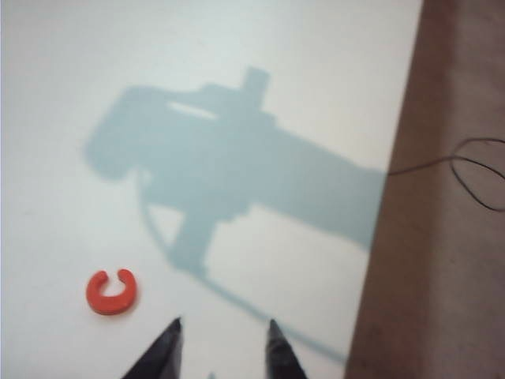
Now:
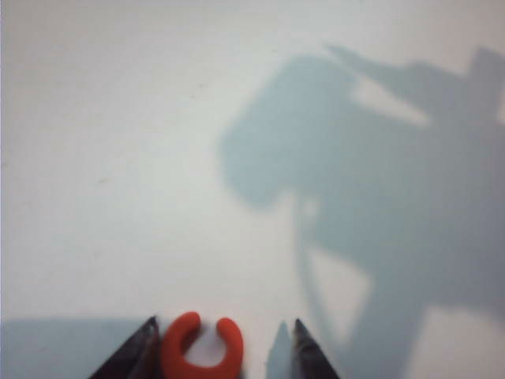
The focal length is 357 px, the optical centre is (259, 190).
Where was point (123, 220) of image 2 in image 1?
[48, 237]
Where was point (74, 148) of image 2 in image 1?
[5, 202]
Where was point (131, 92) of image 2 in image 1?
[35, 160]
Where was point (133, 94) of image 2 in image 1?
[37, 161]
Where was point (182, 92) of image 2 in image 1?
[71, 153]
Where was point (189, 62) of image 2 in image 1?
[72, 132]
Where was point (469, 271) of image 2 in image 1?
[264, 217]
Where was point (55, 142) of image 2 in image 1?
out of view
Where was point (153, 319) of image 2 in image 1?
on the gripper
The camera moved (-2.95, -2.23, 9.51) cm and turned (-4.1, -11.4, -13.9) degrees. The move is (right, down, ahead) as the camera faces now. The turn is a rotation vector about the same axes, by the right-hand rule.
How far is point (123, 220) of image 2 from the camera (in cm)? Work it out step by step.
Match in image 1: (48, 237)
Lens distortion: small
Corrected for the turn = (48, 237) rotated by (4.1, 11.4, 13.9) degrees = (133, 169)
Shift in y = 169 - 220 = -51 px
Pixels from centre = 169 - 190 = -21 px
Depth = (focal length * move down - pixels from centre * move ahead) / shift = (357 * (-2.23) - (-21) * 9.51) / (-51) = (-796.11 - (-199.71)) / (-51) = -596.4 / (-51) = 11.7 cm
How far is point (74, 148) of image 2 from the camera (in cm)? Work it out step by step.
Match in image 1: (5, 202)
Lens distortion: small
Corrected for the turn = (5, 202) rotated by (4.1, 11.4, 13.9) degrees = (105, 130)
Shift in x = 105 - 74 = 31 px
Pixels from centre = 105 - 259 = -154 px
Depth = (focal length * move right - pixels from centre * move ahead) / shift = (357 * (-2.95) - (-154) * 9.51) / 31 = (-1053.15 - (-1464.54)) / 31 = 411.39 / 31 = 13.3 cm
